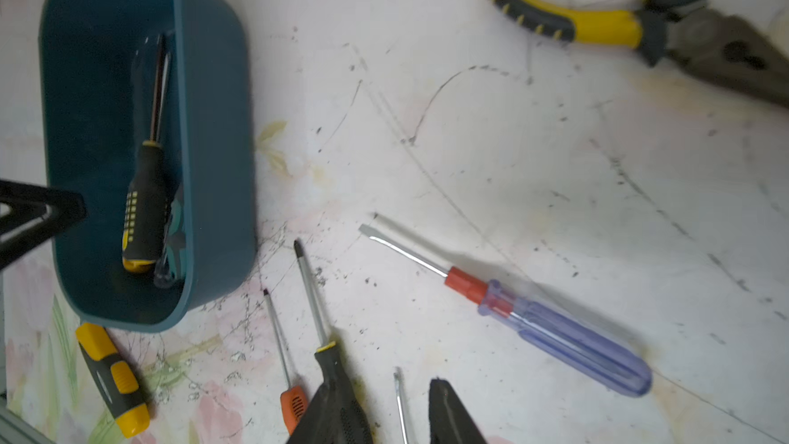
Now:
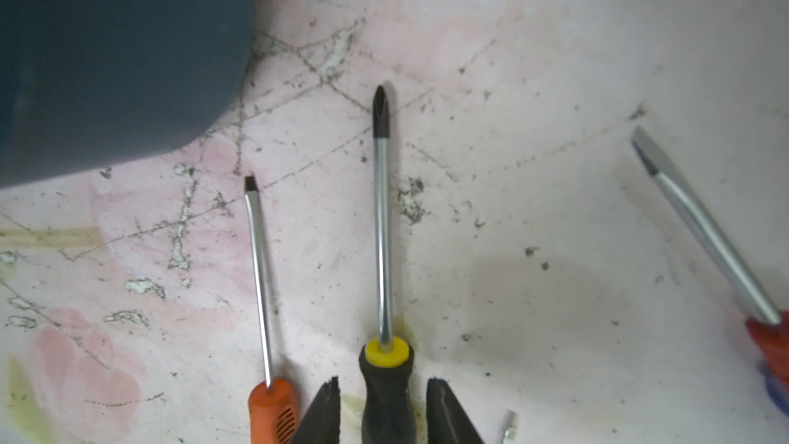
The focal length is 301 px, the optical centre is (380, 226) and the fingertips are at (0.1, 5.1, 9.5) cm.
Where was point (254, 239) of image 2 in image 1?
[271, 315]
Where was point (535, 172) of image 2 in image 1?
[355, 248]
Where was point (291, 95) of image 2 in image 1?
[272, 254]
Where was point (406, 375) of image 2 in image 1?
[335, 356]
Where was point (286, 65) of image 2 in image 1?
[268, 244]
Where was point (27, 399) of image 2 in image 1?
out of view
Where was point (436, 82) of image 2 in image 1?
[313, 231]
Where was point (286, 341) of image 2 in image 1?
[295, 363]
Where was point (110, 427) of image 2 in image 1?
out of view
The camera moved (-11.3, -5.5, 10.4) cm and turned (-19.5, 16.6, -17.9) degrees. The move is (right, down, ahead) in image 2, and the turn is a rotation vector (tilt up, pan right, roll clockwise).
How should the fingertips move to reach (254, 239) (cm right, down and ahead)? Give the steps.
Same point in image 1: (271, 315)
Lens distortion: small
Corrected for the turn = (271, 315) rotated by (19.5, -16.6, 17.9) degrees = (152, 159)
Parallax in x = 152 − 254 = -102 px
Pixels from centre = 152 − 380 = -228 px
Depth = (focal length × move right − pixels from centre × move ahead) / parallax = (301 × (-11.3) − (-228) × 10.4) / (-102) = (-3401.3 − (-2371.2)) / (-102) = -1030.1 / (-102) = 10.1 cm
Right of the camera = (x − centre x) × depth / focal length = (254 − 380) × 10.1 / 301 = -4.2 cm
Down from the camera = (y − centre y) × depth / focal length = (239 − 226) × 10.1 / 301 = 0.4 cm
From the fingertips = (right, down, depth) − fingertips = (-4.2, 0.4, 10.1) − (0.1, 5.1, 9.5) = (-4.3, -4.7, 0.6) cm
If I closed now, would that point be between the fingertips? no
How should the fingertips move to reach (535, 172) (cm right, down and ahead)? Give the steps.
Same point in image 1: (355, 248)
Lens distortion: small
Corrected for the turn = (355, 248) rotated by (19.5, -16.6, 17.9) degrees = (271, 117)
Parallax in x = 271 − 535 = -264 px
Pixels from centre = 271 − 380 = -109 px
Depth = (focal length × move right − pixels from centre × move ahead) / parallax = (301 × (-11.3) − (-109) × 10.4) / (-264) = (-3401.3 − (-1133.6)) / (-264) = -2267.7 / (-264) = 8.6 cm
Right of the camera = (x − centre x) × depth / focal length = (535 − 380) × 8.6 / 301 = 4.4 cm
Down from the camera = (y − centre y) × depth / focal length = (172 − 226) × 8.6 / 301 = -1.5 cm
From the fingertips = (right, down, depth) − fingertips = (4.4, -1.5, 8.6) − (0.1, 5.1, 9.5) = (4.3, -6.6, -0.9) cm
If I closed now, would that point be between the fingertips? no
